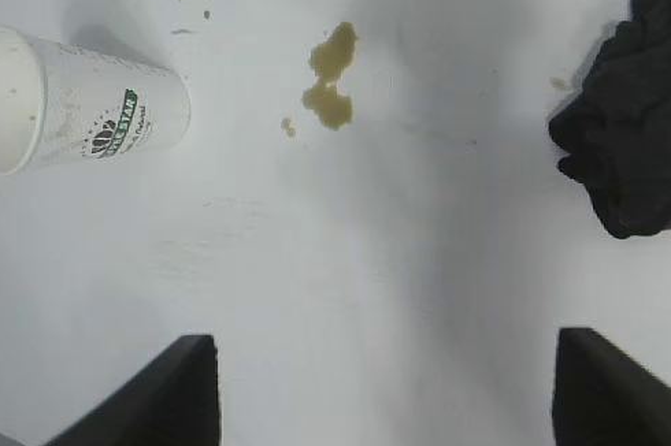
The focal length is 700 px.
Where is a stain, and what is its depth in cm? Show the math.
Position in the image: (332, 55)
Endpoints: (326, 126), (331, 34)
Size in the image = sqrt((331 - 326)**2 + (126 - 34)**2) = 92 px
Actual size ~ 5.4 cm
Depth = focal length * actual size / size in the image = 700 * 5.4 / 92 = 41.1 cm
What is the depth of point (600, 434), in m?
0.101
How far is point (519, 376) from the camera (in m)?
0.353
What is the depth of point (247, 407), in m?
0.459
